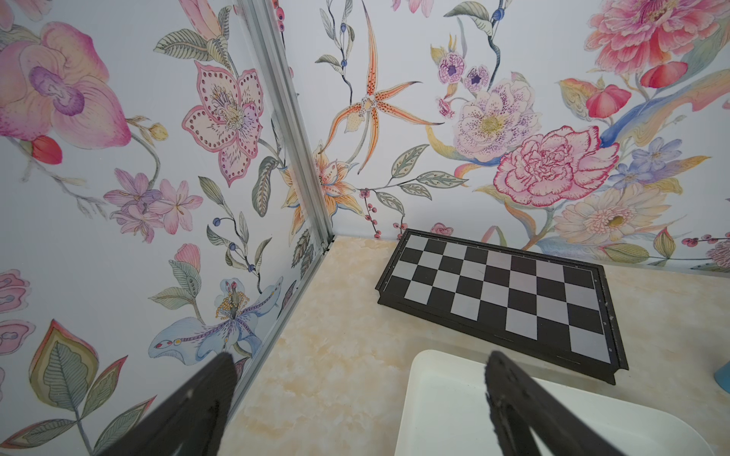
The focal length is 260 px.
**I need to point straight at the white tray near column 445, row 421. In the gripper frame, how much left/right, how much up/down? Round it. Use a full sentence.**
The gripper should go 4 inches to the right and 10 inches down.

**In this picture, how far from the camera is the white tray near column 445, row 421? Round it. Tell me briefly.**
Looks like 12 inches.

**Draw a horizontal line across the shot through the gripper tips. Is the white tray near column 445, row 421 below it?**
Yes.

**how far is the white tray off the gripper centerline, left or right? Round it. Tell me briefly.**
It's 4 inches to the right.

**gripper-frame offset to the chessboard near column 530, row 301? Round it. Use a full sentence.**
Move 9 inches to the right, 7 inches down and 8 inches forward.

